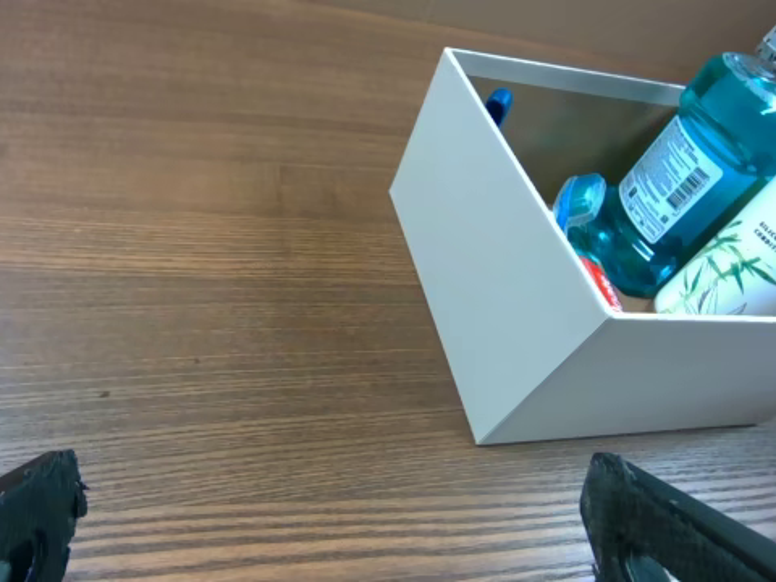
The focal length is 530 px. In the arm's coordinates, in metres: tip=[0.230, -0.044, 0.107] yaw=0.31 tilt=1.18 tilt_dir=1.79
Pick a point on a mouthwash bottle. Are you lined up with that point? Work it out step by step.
Mouthwash bottle: at (744, 122)
Going straight down, the gripper lands: below the image
Offset right in the image ≈ 0.214 m
Offset up in the image ≈ 0.203 m
Image right, in the arm's axes = (cos(yaw), sin(yaw)) = (cos(0.31), sin(0.31)) = (0.952, 0.305)
Image up, in the arm's axes = (-sin(yaw), cos(yaw)) = (-0.305, 0.952)
Move = offset right × image right + offset up × image up = 0.214 × (0.952, 0.305) + 0.203 × (-0.305, 0.952) = (0.142, 0.259) m
New position = tip + move = (0.230, -0.044) + (0.142, 0.259) = (0.372, 0.215) m
Distance to move = √(0.142² + 0.259²) = 0.295 m
Lined up (within 0.02 m)? 0.295 ≥ 0.02, so no
